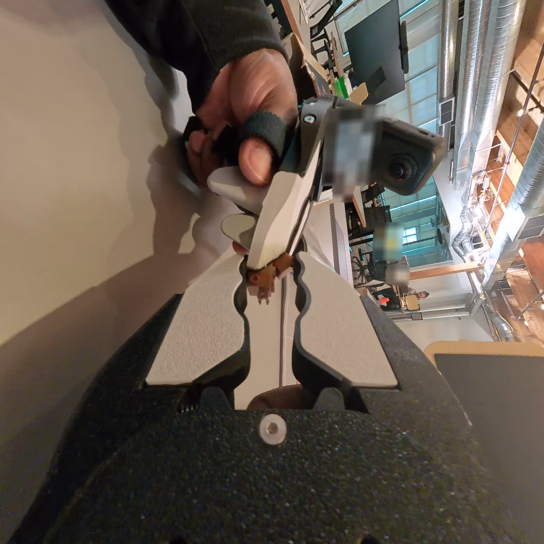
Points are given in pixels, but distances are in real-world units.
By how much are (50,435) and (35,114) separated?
0.155m

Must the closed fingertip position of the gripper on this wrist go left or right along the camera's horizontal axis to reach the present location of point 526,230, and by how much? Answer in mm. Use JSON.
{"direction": "right", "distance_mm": 3794}

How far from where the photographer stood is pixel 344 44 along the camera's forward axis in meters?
4.588

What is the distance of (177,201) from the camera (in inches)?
7.31

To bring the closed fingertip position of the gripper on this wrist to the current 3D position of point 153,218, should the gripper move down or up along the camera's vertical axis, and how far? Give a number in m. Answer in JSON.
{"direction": "up", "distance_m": 0.029}

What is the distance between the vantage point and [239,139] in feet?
0.440

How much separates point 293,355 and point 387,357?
29 mm

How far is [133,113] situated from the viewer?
6.60 inches

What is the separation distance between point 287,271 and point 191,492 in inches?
3.94

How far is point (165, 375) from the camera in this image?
64 millimetres

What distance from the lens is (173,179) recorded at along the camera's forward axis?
18.7cm

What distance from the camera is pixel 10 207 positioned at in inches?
4.07

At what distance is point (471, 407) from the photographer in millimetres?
442

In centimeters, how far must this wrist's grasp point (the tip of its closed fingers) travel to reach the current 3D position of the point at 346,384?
9.3

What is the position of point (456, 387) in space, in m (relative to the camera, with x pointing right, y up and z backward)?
(0.375, -0.235, -0.465)

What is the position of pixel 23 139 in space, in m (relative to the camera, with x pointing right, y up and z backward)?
(-0.122, 0.065, -0.112)

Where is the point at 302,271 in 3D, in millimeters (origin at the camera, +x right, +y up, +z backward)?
(15, 0, -109)

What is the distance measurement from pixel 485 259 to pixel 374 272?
8.803 feet

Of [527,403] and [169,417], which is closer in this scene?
[169,417]

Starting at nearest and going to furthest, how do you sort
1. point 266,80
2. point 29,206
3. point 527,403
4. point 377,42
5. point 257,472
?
point 257,472 < point 29,206 < point 266,80 < point 527,403 < point 377,42

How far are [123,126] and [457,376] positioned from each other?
662mm

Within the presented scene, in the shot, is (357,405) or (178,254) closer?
(357,405)

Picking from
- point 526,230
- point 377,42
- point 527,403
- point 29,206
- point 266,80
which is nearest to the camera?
point 29,206

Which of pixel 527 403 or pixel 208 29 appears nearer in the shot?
pixel 208 29

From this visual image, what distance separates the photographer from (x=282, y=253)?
0.129 meters

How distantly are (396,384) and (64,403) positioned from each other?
140 mm

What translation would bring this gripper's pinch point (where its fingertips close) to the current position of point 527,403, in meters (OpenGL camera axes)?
(0.476, -0.254, -0.280)
